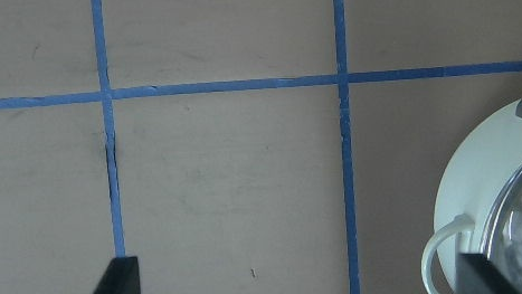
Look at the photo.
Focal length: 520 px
The fingertips would come level with the pot at [463, 192] after a forward move of 0.261m.
Aligning the TCP with the pot at [463, 192] requires a shift to the right.
